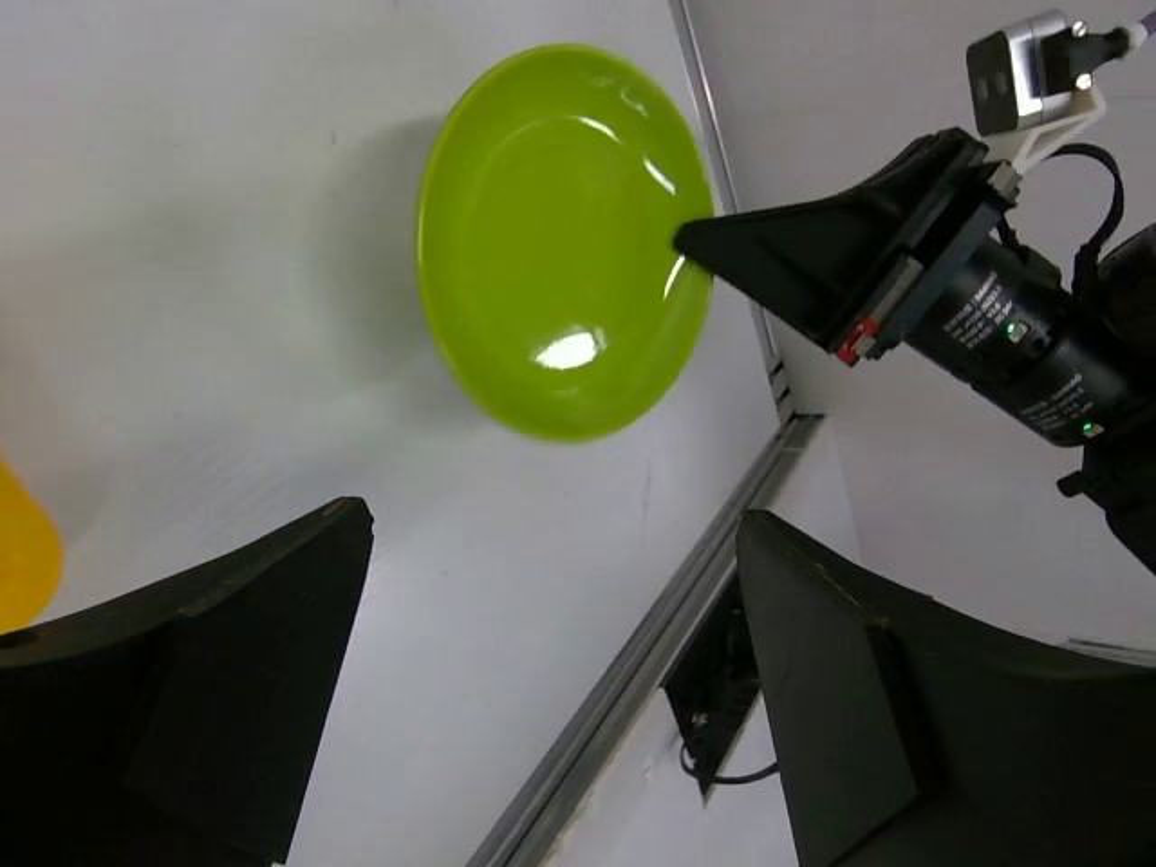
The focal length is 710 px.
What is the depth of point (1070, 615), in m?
0.720
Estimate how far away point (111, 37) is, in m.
0.244
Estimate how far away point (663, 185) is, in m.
0.308
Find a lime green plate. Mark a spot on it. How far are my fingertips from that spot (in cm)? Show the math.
Where the fingertips would meet: pixel (549, 519), depth ≈ 14.9 cm
Lime green plate: pixel (564, 302), depth ≈ 29.4 cm
Ahead = object depth − fingertip depth = 29.4 − 14.9 = 14.5 cm
Right of the fingertips ≈ 0.0 cm
Down from the fingertips ≈ -7.4 cm
Straight-line distance = √(ahead² + right² + down²) = √(14.5² + 0.0² + (-7.4)²) = 16.3 cm
